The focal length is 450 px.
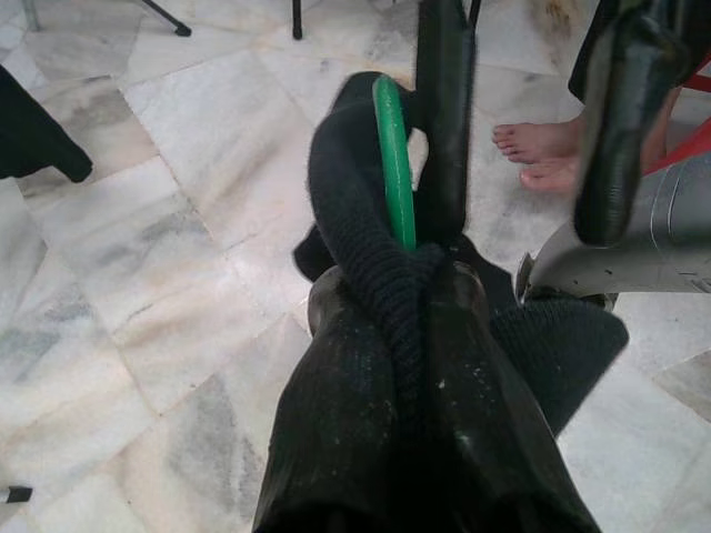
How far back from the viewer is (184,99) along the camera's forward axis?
1.000 meters

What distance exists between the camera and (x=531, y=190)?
88.1cm

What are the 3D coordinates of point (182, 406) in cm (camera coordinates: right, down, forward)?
(-30.6, 24.4, 78.7)

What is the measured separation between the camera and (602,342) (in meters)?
0.107

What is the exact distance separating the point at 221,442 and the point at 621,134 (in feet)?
2.588

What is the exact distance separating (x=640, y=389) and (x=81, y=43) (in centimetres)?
141.0

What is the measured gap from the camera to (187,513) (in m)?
0.732

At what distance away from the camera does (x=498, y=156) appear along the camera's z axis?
911mm

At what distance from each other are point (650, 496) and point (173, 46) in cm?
131.2

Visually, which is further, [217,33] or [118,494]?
[217,33]

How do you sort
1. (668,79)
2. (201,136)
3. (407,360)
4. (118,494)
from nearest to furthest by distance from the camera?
1. (407,360)
2. (668,79)
3. (118,494)
4. (201,136)

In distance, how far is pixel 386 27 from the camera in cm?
103.8

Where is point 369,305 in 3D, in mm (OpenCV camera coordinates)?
(2, 6, 70)

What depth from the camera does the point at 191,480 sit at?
0.748m

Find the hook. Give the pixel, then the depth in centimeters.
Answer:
[392,154], 8.9 centimeters

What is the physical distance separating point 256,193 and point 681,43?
2.819 ft

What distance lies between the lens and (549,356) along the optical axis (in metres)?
0.099

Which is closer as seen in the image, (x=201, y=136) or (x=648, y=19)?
(x=648, y=19)
